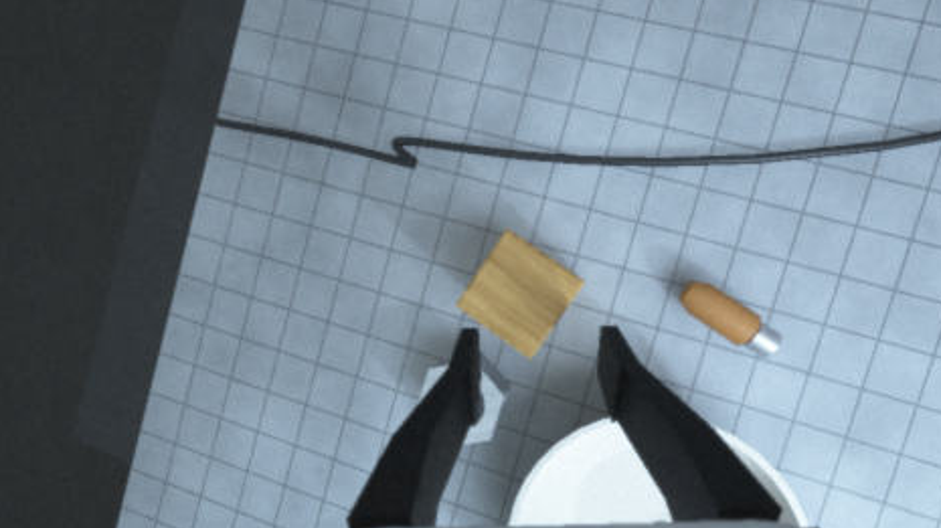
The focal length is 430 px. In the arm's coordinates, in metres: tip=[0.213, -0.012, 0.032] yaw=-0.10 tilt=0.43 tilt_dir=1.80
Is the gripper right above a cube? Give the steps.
Cube: at (519, 294)
Where the gripper would land: (548, 330)
Error right in the image ≈ -0.010 m
Error up in the image ≈ 0.021 m
Image right, in the arm's axes = (cos(yaw), sin(yaw)) = (cos(-0.10), sin(-0.10)) = (0.995, -0.100)
Image up, in the arm's axes = (-sin(yaw), cos(yaw)) = (0.100, 0.995)
Move = error right × image right + error up × image up = -0.010 × (0.995, -0.100) + 0.021 × (0.100, 0.995) = (-0.008, 0.022) m
Target = tip + move = (0.213, -0.012) + (-0.008, 0.022) = (0.205, 0.010) m
Length of the move = √((-0.008)² + 0.022²) = 0.023 m
Lined up (within 0.02 m)? 0.023 ≥ 0.02, so no
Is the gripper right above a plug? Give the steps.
Plug: at (729, 318)
Where the gripper would land: (548, 330)
Error right in the image ≈ 0.082 m
Error up in the image ≈ 0.008 m
Image right, in the arm's axes = (cos(yaw), sin(yaw)) = (cos(-0.10), sin(-0.10)) = (0.995, -0.100)
Image up, in the arm's axes = (-sin(yaw), cos(yaw)) = (0.100, 0.995)
Move = error right × image right + error up × image up = 0.082 × (0.995, -0.100) + 0.008 × (0.100, 0.995) = (0.082, 0.000) m
Target = tip + move = (0.213, -0.012) + (0.082, 0.000) = (0.295, -0.012) m
Length of the move = √(0.082² + 0.000²) = 0.082 m
Lined up (within 0.02 m)? 0.082 ≥ 0.02, so no
